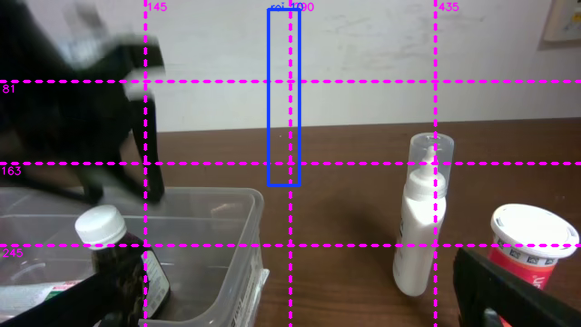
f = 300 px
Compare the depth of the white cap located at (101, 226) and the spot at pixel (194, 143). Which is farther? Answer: The spot at pixel (194, 143)
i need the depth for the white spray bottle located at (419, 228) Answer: 0.223 metres
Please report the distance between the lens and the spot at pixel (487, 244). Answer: 0.311 metres
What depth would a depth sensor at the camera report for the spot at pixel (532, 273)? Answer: 0.183 metres
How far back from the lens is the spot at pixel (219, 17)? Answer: 0.546 metres
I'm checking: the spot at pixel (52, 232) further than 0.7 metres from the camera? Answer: No
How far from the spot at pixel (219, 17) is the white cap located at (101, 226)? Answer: 0.466 metres
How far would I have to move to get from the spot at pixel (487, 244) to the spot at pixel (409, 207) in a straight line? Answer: 0.154 metres
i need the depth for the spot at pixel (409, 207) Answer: 0.227 metres
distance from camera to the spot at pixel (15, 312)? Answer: 0.245 metres
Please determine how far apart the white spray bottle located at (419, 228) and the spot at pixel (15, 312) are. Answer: 0.336 metres
